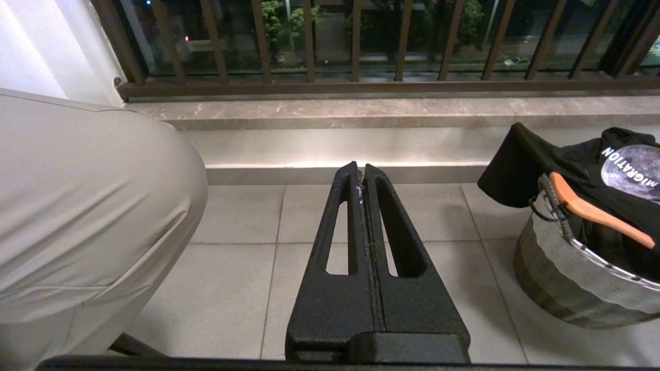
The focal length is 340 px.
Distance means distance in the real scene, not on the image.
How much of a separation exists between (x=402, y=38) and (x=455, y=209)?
51.7cm

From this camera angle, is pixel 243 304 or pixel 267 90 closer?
pixel 243 304

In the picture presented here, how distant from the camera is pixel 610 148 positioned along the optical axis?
69.7 cm

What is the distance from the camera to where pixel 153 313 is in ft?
2.706

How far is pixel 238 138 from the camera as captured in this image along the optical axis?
3.333 feet

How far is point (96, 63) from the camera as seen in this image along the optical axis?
2.947ft

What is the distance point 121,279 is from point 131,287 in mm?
24

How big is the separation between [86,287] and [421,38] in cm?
91.1

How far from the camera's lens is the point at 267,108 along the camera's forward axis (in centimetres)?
95.9

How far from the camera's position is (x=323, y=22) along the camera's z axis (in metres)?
0.877

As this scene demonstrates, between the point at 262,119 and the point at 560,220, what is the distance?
728 mm

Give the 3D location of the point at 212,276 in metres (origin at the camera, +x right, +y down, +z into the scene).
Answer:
(-0.313, 0.236, 0.892)

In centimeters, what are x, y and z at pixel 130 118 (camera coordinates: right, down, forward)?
(-18.6, -6.5, 31.3)

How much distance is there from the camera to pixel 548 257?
0.669m

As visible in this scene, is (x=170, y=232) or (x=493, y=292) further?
(x=493, y=292)

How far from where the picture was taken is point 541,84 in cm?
94.8

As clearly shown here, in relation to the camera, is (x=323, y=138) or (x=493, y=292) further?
(x=323, y=138)

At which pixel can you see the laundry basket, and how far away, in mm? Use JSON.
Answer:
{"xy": [562, 263], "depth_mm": 632}
